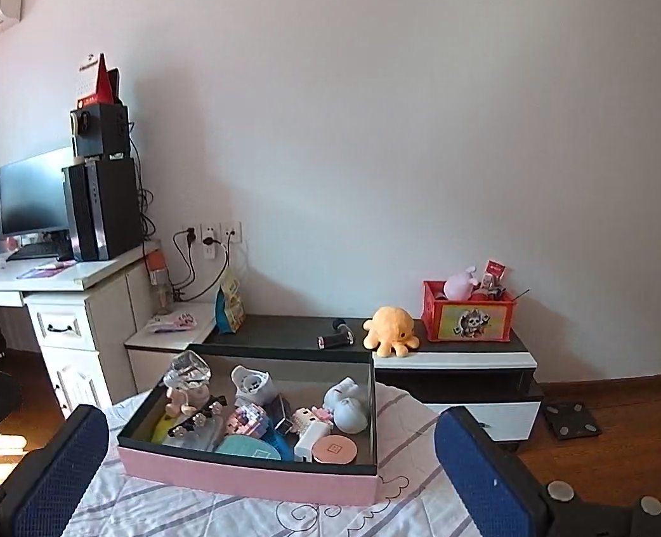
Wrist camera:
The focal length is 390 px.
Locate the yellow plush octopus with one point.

<392, 331>

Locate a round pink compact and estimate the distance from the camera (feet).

<335, 449>, 1.2 feet

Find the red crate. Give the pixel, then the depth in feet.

<470, 317>, 4.4 feet

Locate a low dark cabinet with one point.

<460, 357>

